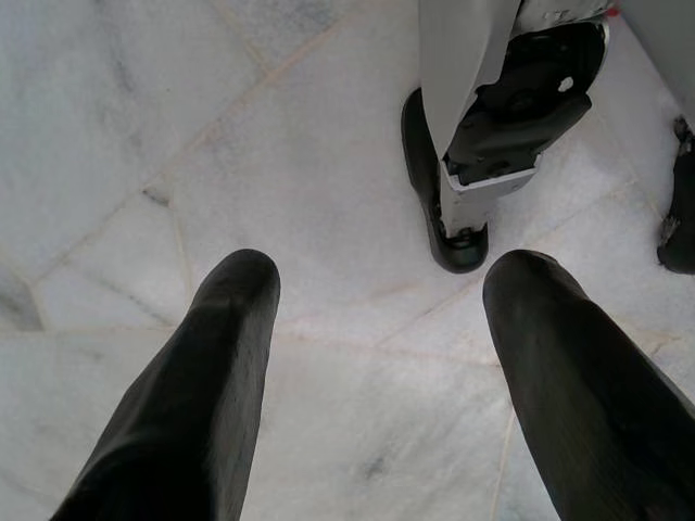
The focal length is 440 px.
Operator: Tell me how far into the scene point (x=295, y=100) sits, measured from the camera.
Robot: Approximately 458 millimetres
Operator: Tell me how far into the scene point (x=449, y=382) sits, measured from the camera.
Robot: Approximately 524 millimetres
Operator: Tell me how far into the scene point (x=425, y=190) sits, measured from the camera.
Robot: Approximately 460 millimetres
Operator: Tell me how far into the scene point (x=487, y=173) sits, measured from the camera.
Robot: Approximately 263 millimetres
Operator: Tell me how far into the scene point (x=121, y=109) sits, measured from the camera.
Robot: Approximately 463 millimetres
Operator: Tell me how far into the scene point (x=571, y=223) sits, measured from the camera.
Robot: Approximately 491 millimetres
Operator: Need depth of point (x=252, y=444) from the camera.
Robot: Approximately 78 millimetres
